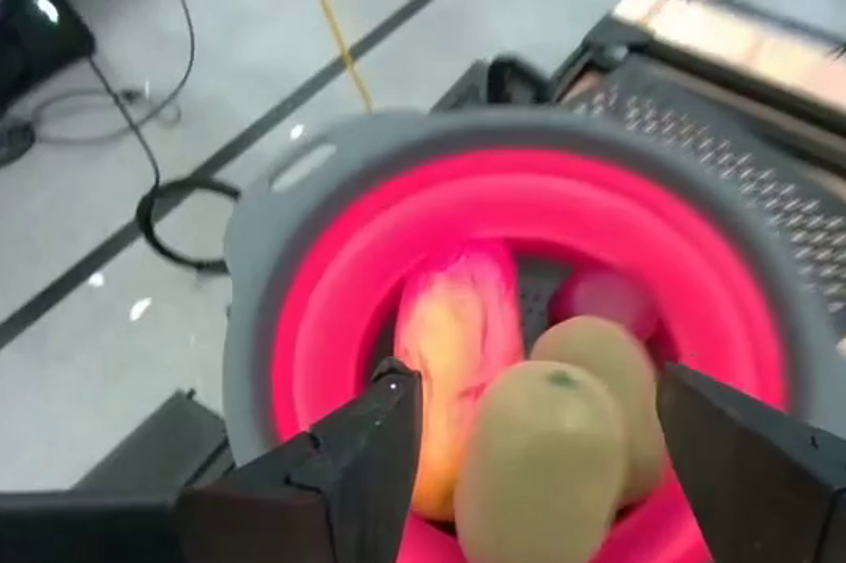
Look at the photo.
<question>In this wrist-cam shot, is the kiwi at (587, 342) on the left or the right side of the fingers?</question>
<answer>Right</answer>
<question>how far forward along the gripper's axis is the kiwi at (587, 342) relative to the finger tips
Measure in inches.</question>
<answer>2.6 inches</answer>
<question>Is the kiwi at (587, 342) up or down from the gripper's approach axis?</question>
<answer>Down</answer>
